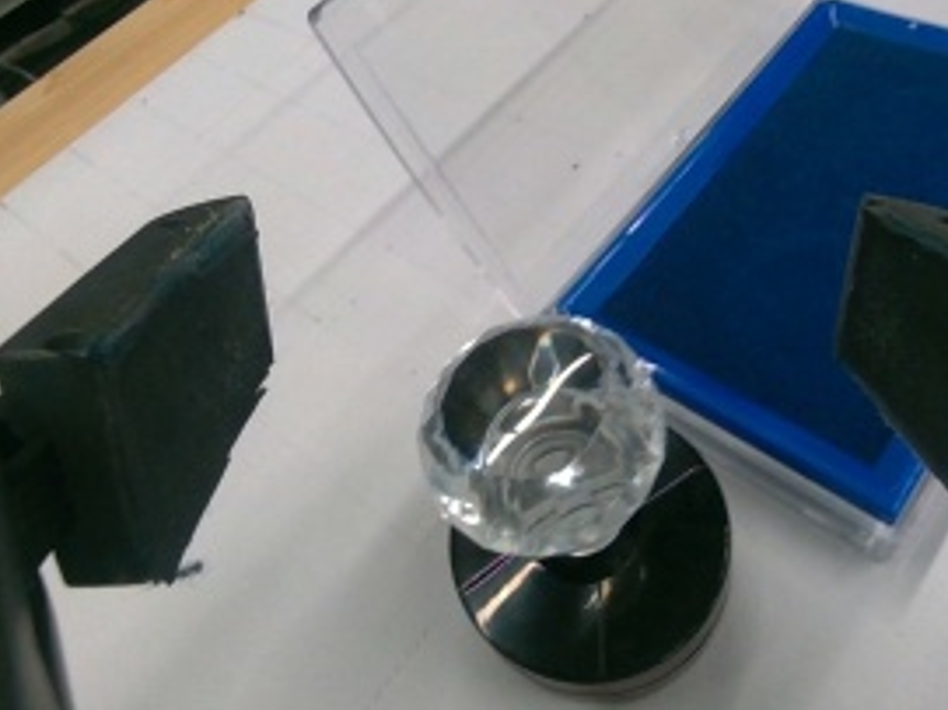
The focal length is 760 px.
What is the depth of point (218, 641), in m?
0.166
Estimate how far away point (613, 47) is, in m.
0.226
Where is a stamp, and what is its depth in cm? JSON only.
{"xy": [543, 438], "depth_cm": 10.1}
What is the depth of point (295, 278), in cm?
22.5
